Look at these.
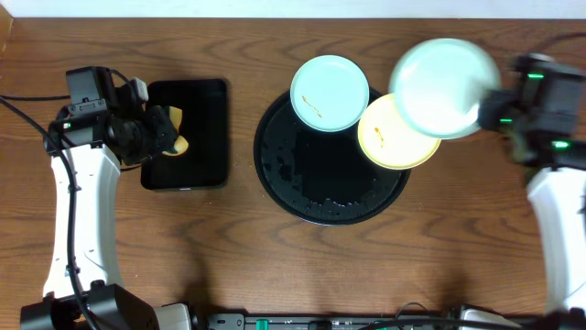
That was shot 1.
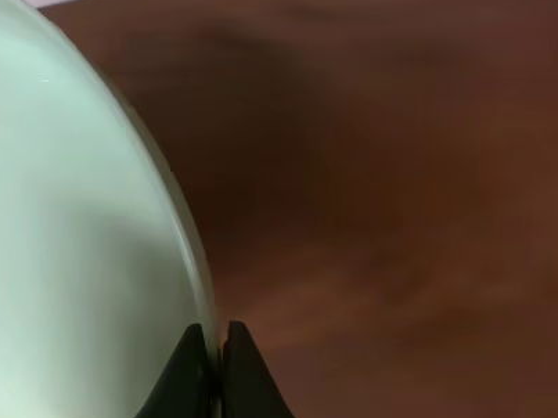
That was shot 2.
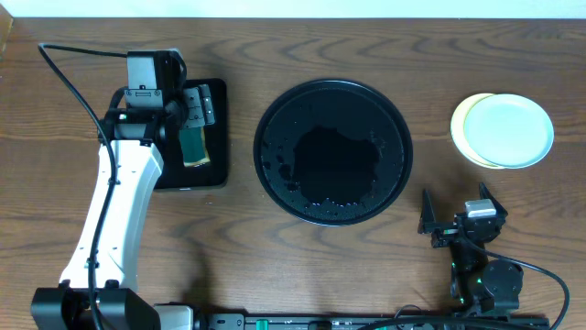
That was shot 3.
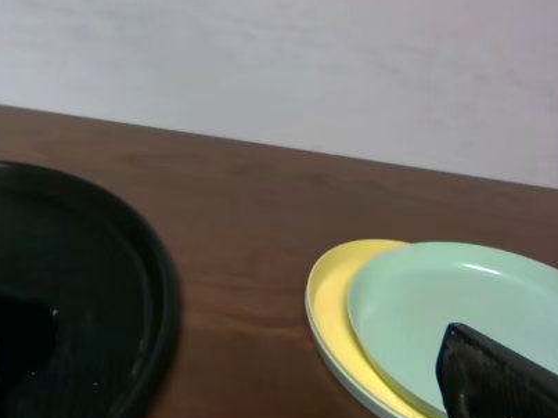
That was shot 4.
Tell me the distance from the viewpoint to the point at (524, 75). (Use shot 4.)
58.2 centimetres

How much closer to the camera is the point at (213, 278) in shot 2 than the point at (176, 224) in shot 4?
9.4 centimetres

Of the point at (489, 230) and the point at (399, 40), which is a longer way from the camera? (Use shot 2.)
the point at (399, 40)

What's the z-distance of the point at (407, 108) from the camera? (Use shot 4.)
59.5 centimetres

